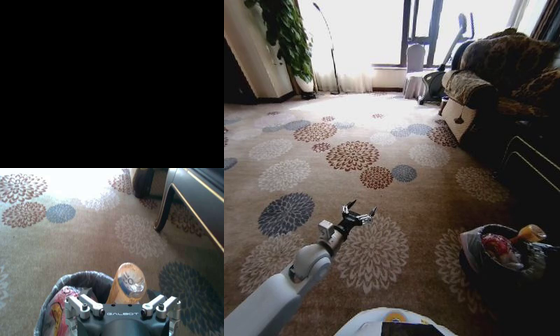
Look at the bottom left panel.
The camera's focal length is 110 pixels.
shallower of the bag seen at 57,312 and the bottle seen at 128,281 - the bottle
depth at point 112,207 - 45.3 inches
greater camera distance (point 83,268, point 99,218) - point 99,218
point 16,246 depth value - 28.5 inches
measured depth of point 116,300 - 8.4 inches
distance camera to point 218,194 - 18.3 inches
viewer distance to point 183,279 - 28.9 inches
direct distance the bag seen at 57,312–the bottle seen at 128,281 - 6.4 inches
